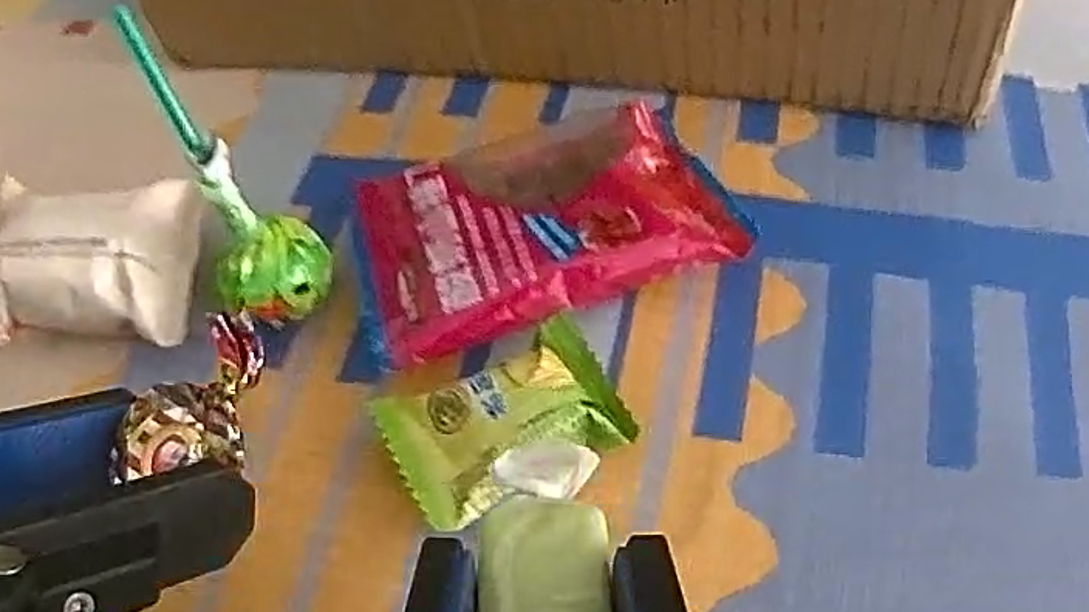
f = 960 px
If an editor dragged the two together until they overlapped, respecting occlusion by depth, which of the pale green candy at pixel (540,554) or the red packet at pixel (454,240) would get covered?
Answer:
the red packet
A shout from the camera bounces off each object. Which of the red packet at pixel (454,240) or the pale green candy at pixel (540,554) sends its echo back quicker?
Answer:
the pale green candy
